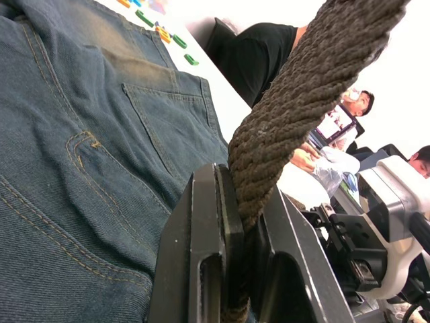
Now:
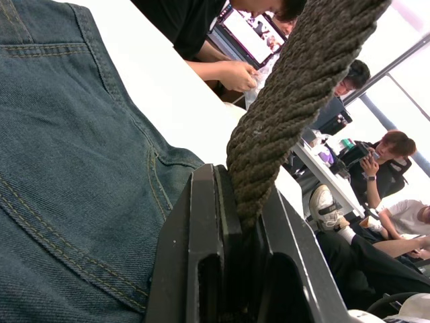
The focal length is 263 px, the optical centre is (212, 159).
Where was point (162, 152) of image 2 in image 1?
hidden
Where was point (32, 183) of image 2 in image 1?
[174, 155]
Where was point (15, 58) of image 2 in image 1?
[170, 99]
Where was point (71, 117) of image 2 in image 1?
[191, 133]
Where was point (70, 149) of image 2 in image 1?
[190, 148]
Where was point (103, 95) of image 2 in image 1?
[207, 128]
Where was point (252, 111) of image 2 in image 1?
on the gripper
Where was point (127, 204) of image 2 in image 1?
hidden
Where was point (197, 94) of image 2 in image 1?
hidden
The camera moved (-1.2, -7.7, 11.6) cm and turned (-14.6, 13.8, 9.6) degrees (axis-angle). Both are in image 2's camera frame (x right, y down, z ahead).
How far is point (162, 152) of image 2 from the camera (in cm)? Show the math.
In image 1: hidden, so can't triangulate
Depth ~ 26.8 cm
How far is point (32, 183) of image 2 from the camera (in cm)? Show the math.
In image 1: (174, 155)
Lens distortion: small
With the camera's turn undone = (174, 155) rotated by (14.6, -13.8, -9.6) degrees = (97, 96)
Shift in y = 96 - 183 = -87 px
Pixels from centre = 96 - 159 = -63 px
Depth = (focal length * move down - pixels from centre * move ahead) / shift = (263 * (-7.7) - (-63) * 11.6) / (-87) = (-2025.1 - (-730.8)) / (-87) = -1294.3 / (-87) = 14.9 cm
